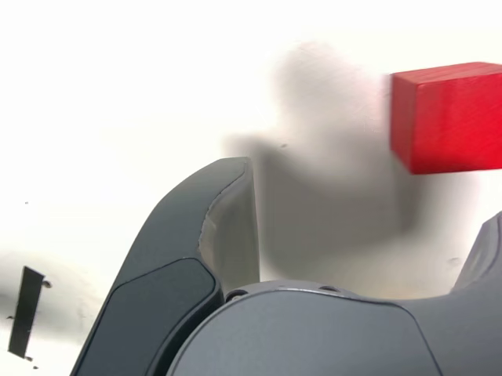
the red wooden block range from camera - 12.5 cm
